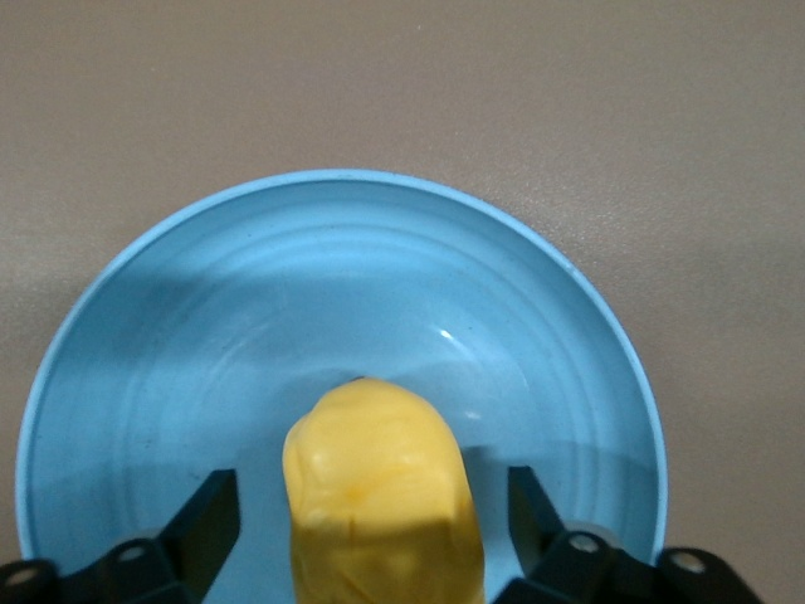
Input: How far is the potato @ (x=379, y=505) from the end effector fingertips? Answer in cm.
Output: 5.1 cm in a straight line.
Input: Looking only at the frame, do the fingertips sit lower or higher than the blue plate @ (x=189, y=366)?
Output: In the frame, the fingertips appear lower than the blue plate @ (x=189, y=366).
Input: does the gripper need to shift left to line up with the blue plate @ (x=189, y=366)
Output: Yes
